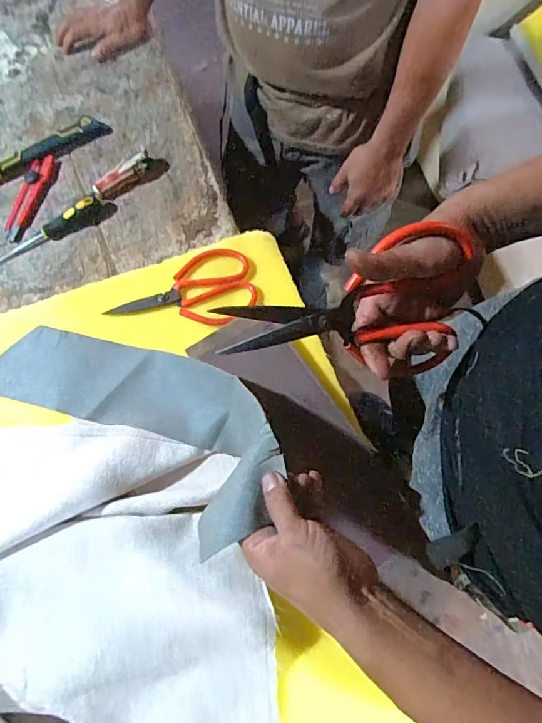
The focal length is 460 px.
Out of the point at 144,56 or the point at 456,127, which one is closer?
the point at 144,56

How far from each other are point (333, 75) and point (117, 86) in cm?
38.6

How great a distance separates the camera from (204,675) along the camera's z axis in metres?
0.449

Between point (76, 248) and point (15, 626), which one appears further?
point (76, 248)

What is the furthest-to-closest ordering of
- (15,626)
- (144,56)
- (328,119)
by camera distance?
(144,56), (328,119), (15,626)

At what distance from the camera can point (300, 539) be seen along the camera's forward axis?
35.1 cm

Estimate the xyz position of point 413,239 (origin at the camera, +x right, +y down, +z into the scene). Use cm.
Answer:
(10.5, -9.0, 33.0)

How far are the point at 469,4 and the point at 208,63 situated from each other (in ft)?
4.644

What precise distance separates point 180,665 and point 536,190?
20.53 inches

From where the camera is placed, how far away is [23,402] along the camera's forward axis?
55.6 centimetres

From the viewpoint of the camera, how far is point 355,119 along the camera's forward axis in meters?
0.653

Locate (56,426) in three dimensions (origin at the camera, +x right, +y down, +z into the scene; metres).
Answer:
(-0.246, 0.074, 0.530)

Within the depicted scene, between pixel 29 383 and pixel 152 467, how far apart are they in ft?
0.645

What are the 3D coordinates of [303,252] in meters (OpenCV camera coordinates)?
(0.102, -0.336, 1.394)

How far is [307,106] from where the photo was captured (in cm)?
65.1

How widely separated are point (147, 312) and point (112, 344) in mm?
59

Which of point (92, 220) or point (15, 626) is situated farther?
point (92, 220)

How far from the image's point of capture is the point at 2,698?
415mm

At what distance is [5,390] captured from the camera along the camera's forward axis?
565 millimetres

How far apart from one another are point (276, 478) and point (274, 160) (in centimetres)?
61.5

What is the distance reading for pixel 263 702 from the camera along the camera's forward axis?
1.483 ft

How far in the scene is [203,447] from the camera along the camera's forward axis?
527 mm

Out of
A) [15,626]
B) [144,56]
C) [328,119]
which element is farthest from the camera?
[144,56]
